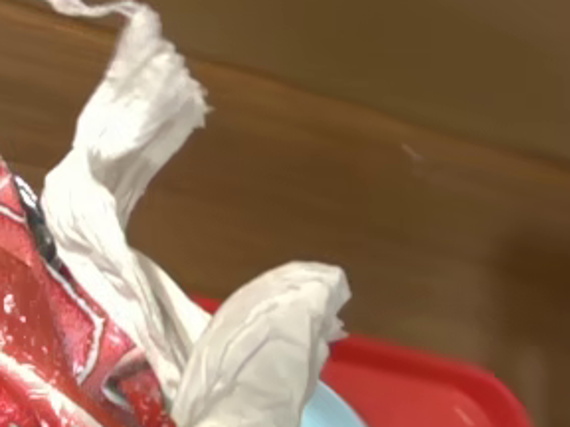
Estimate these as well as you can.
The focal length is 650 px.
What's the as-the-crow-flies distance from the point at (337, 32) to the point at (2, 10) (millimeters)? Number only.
202

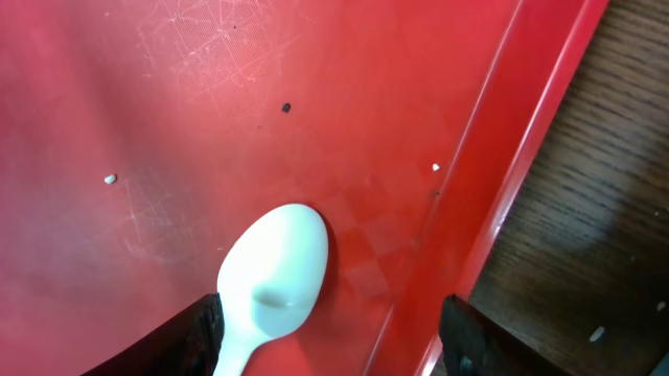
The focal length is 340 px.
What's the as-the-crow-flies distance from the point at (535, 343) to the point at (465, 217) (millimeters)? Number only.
56

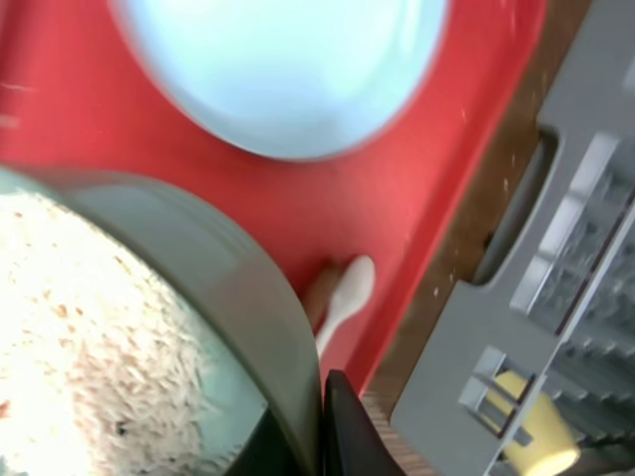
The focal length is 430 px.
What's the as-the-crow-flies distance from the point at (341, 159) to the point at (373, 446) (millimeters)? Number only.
238

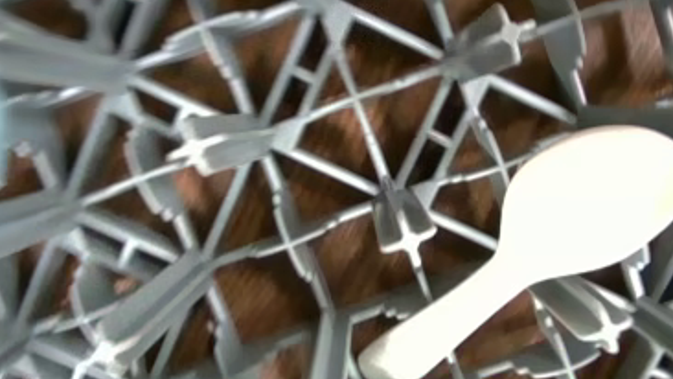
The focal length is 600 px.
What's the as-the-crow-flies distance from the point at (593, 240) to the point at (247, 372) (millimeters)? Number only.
130

